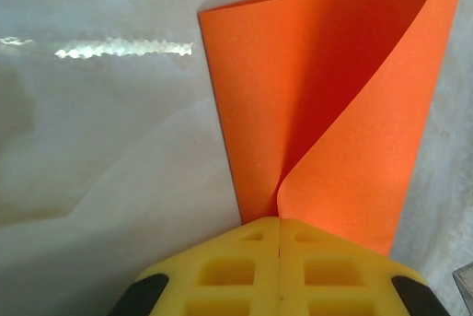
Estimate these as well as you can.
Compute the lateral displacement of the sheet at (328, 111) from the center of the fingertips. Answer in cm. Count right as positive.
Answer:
+1.2
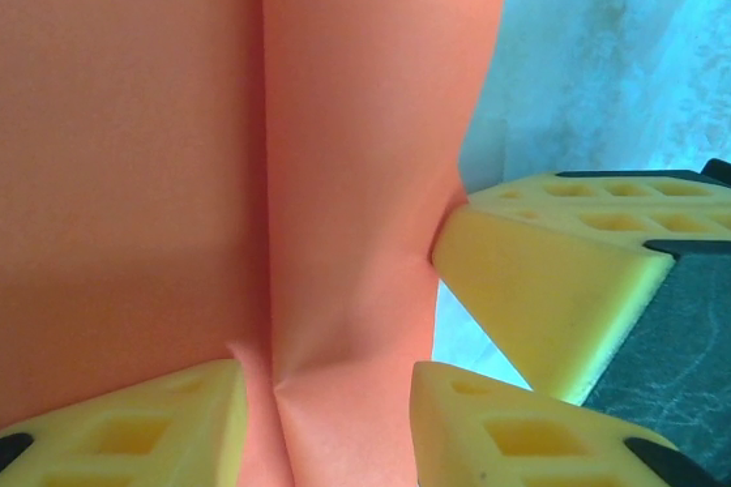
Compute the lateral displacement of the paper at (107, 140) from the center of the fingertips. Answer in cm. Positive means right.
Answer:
-2.9
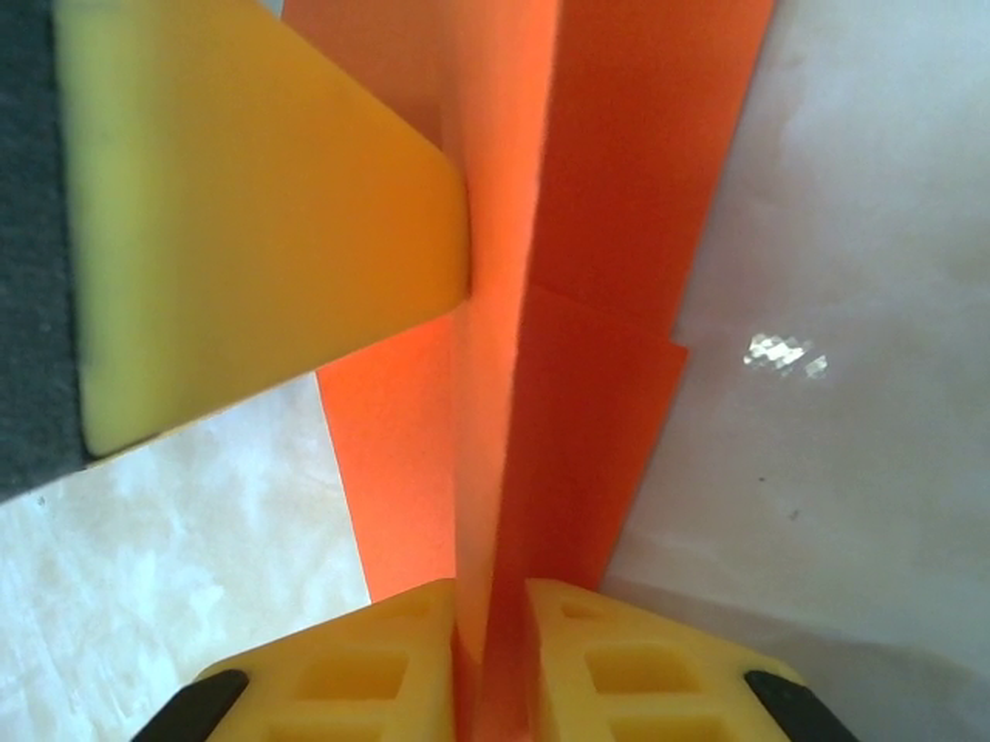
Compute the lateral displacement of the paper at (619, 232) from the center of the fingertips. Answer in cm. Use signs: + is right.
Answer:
+1.6
